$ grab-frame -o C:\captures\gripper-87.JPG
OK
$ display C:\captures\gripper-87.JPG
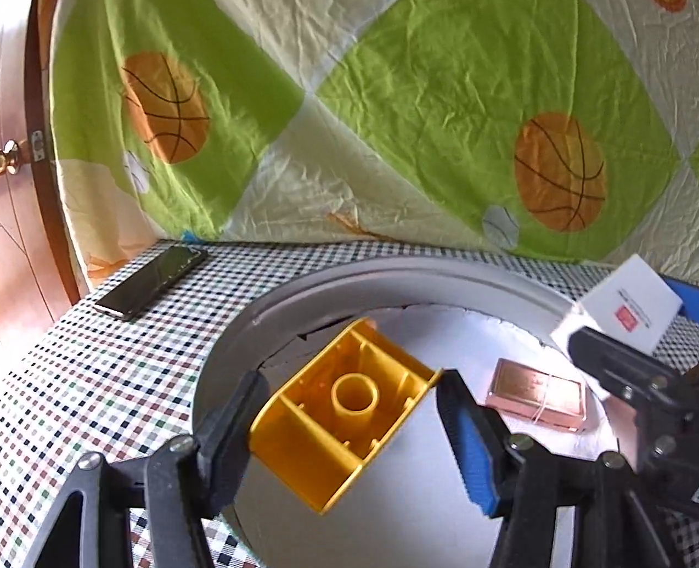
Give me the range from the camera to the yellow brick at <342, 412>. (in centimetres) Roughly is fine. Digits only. 9
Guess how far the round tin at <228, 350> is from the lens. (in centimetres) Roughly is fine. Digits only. 20
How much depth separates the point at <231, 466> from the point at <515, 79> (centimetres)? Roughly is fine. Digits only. 22
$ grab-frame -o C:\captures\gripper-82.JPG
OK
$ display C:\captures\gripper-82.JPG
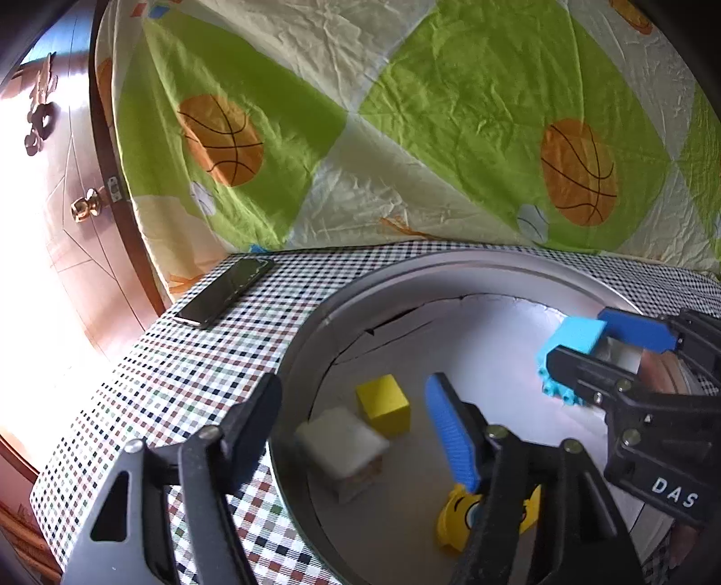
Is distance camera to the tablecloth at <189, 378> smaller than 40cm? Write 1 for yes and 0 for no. 1
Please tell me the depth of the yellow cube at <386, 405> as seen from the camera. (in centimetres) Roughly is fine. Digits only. 15
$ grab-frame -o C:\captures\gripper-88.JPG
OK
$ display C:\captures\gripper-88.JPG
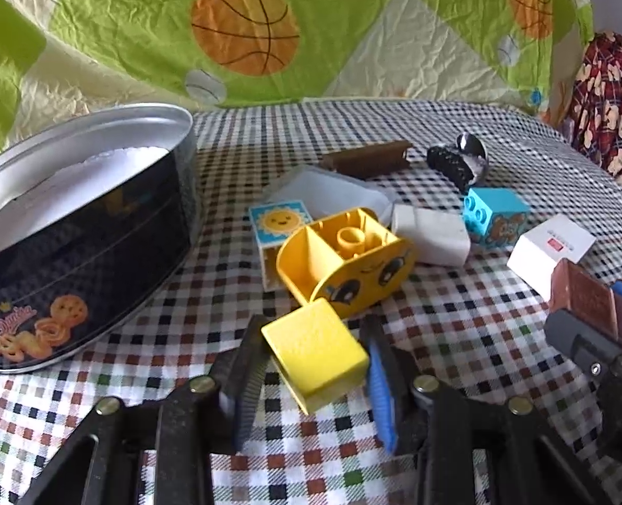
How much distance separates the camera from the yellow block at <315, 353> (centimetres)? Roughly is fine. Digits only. 10
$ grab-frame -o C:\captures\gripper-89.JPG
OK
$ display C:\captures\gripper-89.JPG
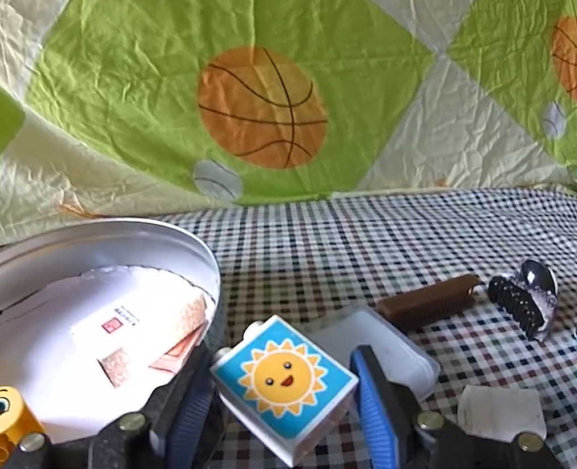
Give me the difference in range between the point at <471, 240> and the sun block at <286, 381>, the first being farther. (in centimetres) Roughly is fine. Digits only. 26
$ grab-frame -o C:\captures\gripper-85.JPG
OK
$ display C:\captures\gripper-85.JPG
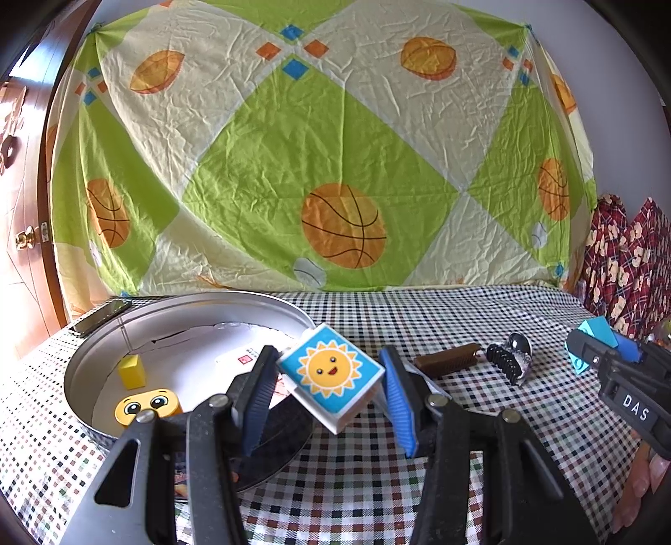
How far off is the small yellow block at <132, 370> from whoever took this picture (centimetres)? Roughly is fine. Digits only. 21
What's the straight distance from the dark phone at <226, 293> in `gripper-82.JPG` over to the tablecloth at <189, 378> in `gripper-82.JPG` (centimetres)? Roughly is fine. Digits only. 14
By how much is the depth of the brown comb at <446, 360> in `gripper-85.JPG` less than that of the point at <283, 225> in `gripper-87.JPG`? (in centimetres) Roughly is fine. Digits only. 18
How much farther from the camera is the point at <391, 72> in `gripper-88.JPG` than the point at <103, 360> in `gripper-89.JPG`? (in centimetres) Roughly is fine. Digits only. 31
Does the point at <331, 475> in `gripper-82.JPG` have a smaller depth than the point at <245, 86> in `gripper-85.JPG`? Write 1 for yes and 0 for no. 1
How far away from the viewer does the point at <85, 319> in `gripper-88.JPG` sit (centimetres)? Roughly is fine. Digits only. 13
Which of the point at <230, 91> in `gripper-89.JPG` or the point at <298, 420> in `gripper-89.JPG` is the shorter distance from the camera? point at <298, 420> in `gripper-89.JPG`
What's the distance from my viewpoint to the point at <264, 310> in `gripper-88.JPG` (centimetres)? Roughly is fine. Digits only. 16
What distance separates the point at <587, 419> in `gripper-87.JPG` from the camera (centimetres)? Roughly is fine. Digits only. 18
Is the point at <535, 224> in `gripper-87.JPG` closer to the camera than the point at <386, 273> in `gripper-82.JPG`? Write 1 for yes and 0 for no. 0
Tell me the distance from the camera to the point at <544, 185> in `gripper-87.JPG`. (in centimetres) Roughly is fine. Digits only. 36
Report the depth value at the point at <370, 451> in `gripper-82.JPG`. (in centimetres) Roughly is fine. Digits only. 12
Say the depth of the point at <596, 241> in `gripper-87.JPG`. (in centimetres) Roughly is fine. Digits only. 39
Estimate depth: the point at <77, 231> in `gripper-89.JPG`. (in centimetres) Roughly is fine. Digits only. 28
